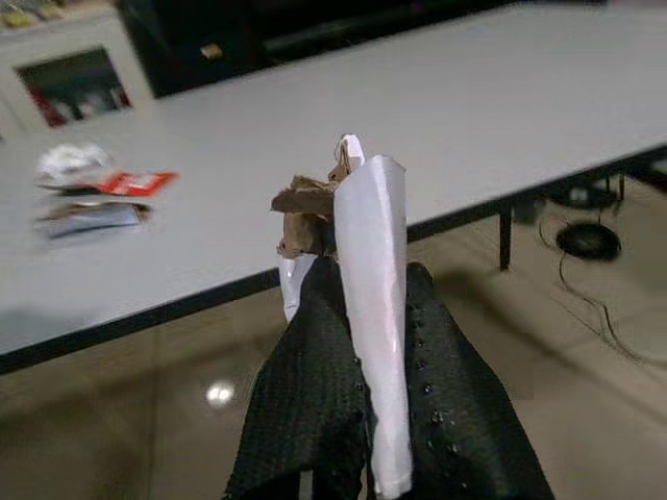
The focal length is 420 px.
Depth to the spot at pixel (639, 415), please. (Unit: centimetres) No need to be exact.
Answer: The picture puts the spot at pixel (639, 415) at a depth of 85cm.
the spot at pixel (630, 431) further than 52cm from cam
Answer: Yep
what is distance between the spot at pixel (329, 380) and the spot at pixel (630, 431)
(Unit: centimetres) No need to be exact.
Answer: Straight-line distance, the spot at pixel (329, 380) to the spot at pixel (630, 431): 103cm.
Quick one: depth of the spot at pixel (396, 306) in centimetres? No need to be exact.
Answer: Measured from the camera, the spot at pixel (396, 306) is 7cm away.
